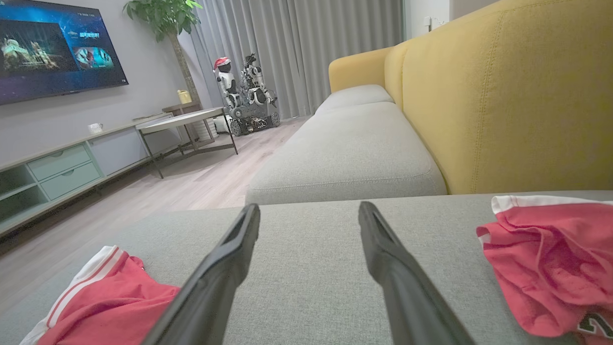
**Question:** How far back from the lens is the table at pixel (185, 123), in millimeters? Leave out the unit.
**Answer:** 2199

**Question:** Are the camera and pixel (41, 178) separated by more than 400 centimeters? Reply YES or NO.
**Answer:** NO

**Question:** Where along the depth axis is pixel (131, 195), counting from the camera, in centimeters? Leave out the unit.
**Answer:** 198.0

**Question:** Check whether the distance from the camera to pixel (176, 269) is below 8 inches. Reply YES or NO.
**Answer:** NO

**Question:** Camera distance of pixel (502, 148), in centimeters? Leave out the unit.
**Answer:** 48.8

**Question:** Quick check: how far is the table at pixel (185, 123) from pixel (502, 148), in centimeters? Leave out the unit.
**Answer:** 228.4

